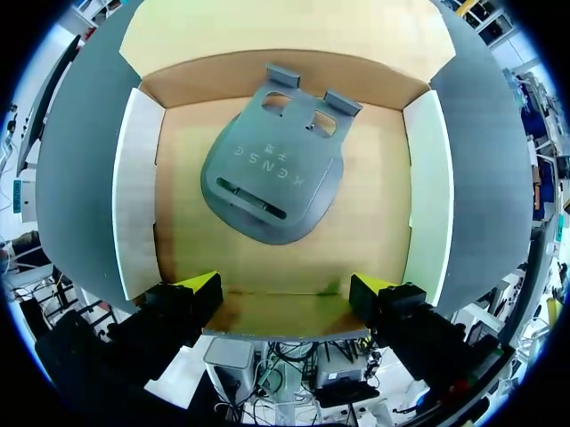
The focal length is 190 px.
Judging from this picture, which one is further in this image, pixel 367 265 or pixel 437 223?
pixel 367 265

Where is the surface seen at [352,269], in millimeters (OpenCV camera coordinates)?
(43, 39, 113)

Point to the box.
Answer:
(138,192)

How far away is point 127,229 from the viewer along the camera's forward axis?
0.280ft

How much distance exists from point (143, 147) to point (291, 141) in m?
0.10

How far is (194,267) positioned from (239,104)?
4.42 inches

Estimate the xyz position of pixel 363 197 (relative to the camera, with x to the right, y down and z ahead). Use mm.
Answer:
(48, -7, 111)

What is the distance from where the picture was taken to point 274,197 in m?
0.09

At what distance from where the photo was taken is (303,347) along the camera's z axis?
77.1 centimetres

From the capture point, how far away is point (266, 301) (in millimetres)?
109

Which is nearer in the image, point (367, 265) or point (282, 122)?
point (282, 122)

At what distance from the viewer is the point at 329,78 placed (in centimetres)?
8.8

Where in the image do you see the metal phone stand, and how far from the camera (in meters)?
[271,177], 0.091 meters

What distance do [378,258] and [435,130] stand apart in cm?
9.1

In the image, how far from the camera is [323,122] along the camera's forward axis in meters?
0.10

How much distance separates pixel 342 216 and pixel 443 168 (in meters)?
0.07

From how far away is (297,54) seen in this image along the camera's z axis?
71mm

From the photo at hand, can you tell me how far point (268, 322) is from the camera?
3.63 inches

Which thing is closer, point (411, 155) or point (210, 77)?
point (210, 77)
